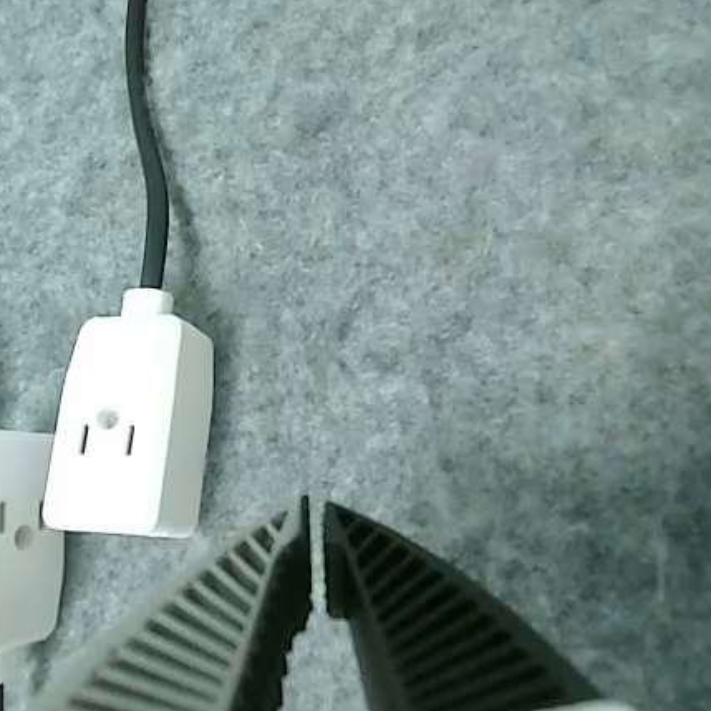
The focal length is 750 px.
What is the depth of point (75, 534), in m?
0.188
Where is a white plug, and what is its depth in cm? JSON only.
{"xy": [126, 474], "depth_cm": 16.2}
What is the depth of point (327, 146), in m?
0.188
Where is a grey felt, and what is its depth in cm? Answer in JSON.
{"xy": [546, 270], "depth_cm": 16.2}
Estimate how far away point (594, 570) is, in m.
0.144
